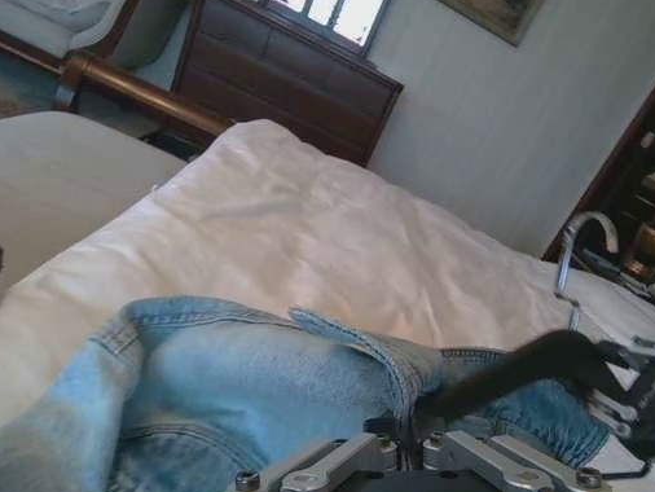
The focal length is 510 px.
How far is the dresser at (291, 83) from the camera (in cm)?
267.5
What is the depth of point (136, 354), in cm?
30.5
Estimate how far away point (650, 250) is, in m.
2.483
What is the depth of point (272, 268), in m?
0.678
